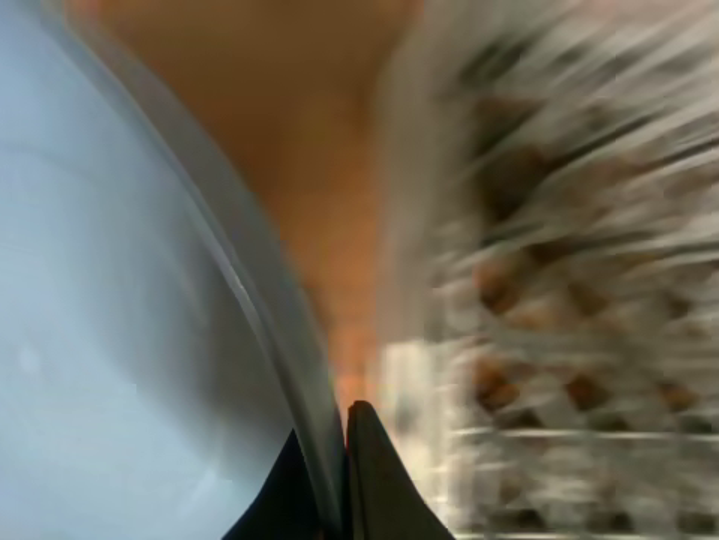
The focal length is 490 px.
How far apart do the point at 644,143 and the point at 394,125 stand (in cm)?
15.0

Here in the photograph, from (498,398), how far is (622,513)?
0.10 metres

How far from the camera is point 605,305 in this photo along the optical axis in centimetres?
29.4

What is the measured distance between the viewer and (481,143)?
0.29 m

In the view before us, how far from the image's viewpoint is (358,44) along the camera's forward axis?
288mm

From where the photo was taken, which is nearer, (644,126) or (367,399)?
(367,399)

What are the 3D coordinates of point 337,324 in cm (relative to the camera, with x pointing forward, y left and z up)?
(27.5, 1.3, -3.1)

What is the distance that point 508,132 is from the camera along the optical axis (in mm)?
291

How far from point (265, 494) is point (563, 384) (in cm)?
26.1

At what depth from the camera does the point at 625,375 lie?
0.29 meters

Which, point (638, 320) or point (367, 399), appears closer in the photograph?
point (367, 399)

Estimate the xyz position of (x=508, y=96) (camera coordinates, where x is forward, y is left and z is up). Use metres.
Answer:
(0.293, -0.087, 0.102)

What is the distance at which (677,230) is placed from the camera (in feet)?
0.99

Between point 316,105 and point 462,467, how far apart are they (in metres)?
0.22

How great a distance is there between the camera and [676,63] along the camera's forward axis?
10.95 inches

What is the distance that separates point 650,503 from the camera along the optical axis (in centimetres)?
28.5
